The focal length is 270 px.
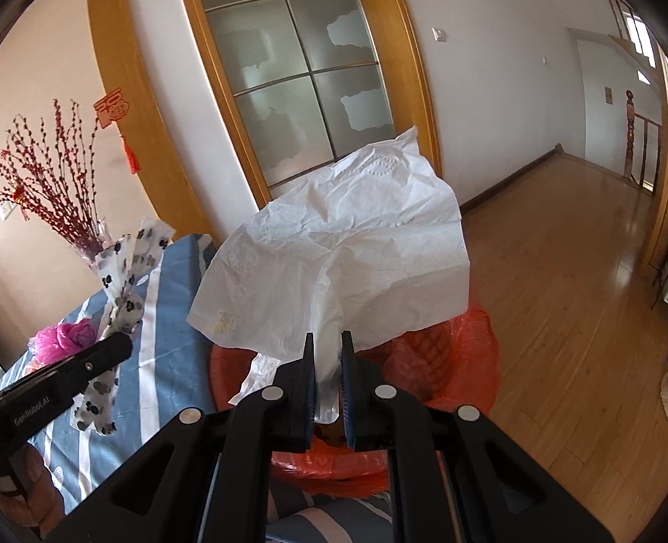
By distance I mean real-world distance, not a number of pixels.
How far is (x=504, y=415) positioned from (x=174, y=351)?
0.970m

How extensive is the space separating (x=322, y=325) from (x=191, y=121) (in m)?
0.942

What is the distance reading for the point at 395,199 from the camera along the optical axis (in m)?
0.145

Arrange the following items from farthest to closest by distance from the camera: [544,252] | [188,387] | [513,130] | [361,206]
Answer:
[513,130]
[544,252]
[188,387]
[361,206]

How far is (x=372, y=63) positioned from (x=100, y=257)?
1619mm

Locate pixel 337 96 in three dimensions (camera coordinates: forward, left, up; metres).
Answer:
(1.198, -0.020, 0.915)

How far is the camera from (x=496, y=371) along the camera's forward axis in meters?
0.174

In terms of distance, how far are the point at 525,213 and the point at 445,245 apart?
1.946 meters

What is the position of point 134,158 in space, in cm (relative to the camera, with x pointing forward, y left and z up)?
(35.3, 35.8, 20.5)

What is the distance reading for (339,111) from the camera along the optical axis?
4.084 ft

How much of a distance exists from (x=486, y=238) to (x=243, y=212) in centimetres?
134.5

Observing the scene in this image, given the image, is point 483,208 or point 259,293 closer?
point 259,293

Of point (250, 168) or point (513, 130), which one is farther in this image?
point (513, 130)

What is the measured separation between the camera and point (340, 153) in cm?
136.5

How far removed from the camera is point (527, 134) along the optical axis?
1728 millimetres

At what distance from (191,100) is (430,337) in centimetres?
97.2

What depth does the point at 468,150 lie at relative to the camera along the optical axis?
1.432 meters

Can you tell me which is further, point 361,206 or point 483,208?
point 483,208

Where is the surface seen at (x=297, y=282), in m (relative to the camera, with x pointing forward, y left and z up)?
(0.135, 0.018, -0.006)

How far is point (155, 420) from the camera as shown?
18.6 cm

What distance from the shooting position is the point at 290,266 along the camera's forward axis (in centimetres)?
14.0

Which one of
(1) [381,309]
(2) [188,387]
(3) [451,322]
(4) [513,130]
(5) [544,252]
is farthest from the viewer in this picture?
(4) [513,130]

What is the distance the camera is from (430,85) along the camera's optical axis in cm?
109.6
